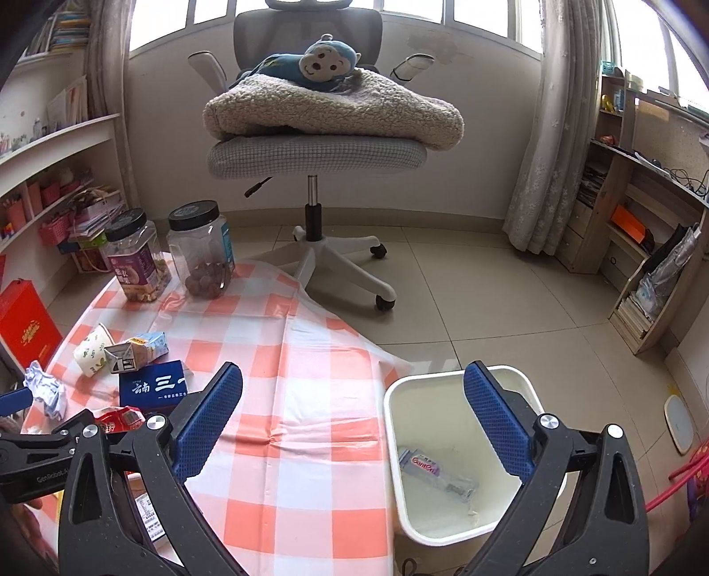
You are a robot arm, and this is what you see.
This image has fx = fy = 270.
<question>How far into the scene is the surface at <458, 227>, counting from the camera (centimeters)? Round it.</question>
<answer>136 centimeters</answer>
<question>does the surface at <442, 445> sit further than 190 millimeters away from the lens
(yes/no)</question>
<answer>Yes</answer>
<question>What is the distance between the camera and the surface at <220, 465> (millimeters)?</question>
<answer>229 millimeters</answer>
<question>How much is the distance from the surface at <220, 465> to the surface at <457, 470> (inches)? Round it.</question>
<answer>16 inches</answer>
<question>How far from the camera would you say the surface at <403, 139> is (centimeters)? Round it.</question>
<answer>49 centimeters</answer>
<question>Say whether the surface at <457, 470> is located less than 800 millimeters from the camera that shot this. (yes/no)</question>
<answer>Yes</answer>
